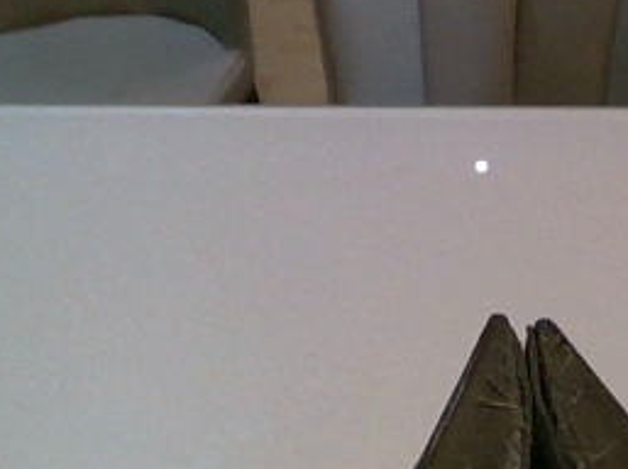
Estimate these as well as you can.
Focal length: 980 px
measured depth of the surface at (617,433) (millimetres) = 80
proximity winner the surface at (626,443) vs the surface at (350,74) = surface at (626,443)
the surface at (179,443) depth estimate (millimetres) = 562
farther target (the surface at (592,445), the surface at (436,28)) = surface at (436,28)
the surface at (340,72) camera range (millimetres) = 1019
